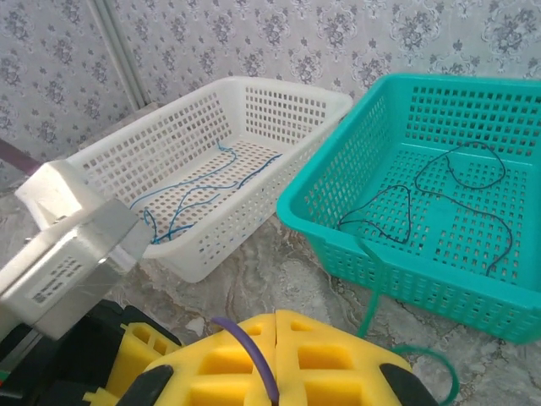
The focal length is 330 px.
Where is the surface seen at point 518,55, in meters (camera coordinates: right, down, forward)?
(0.311, -0.187, 0.412)

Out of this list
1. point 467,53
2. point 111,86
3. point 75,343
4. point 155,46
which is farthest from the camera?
point 111,86

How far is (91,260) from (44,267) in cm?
1.5

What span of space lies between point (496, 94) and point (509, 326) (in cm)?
31.8

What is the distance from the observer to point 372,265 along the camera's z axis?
0.287 m

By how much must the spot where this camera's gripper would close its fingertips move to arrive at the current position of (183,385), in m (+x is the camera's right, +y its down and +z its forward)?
(-0.017, -0.003, -0.035)

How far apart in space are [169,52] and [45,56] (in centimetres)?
24.7

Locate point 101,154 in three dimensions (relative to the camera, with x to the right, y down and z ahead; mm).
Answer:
(-234, -67, 450)

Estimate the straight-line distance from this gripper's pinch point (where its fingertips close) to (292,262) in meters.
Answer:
0.293

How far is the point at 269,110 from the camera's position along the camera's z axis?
55.3 centimetres

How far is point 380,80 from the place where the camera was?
479 millimetres

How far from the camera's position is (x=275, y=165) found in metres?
0.352

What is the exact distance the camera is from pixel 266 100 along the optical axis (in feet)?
1.801

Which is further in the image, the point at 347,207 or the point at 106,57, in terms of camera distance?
the point at 106,57

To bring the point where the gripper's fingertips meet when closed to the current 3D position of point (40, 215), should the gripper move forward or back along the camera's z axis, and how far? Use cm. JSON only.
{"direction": "forward", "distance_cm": 3.7}

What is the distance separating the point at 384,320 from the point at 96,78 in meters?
0.798

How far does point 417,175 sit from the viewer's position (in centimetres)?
45.9

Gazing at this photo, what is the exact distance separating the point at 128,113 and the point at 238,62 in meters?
0.382

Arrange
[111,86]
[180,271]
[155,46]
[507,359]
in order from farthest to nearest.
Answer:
[111,86], [155,46], [180,271], [507,359]

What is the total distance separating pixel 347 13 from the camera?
48.7cm

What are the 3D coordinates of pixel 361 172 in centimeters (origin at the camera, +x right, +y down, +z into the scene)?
(11.8, -4.1, 43.4)

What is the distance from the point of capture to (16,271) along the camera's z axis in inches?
4.31

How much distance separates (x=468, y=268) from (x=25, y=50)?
833 millimetres

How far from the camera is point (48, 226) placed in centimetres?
12.5

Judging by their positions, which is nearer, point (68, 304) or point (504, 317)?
point (68, 304)

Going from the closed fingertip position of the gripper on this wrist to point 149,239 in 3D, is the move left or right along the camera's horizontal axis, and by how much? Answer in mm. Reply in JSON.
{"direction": "left", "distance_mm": 52}

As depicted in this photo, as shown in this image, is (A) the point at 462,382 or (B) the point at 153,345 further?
(A) the point at 462,382
